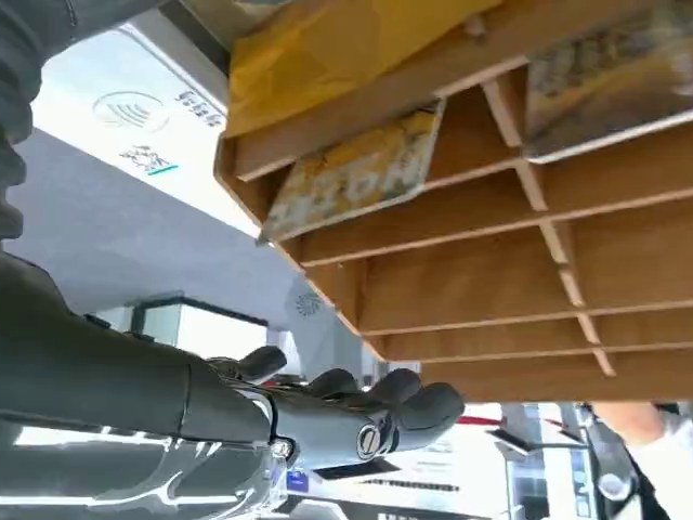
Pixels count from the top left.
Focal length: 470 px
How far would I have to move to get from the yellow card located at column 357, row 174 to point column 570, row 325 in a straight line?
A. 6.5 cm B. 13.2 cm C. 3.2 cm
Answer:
B. 13.2 cm
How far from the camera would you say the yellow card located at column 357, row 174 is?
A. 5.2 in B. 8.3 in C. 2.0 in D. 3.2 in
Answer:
A. 5.2 in
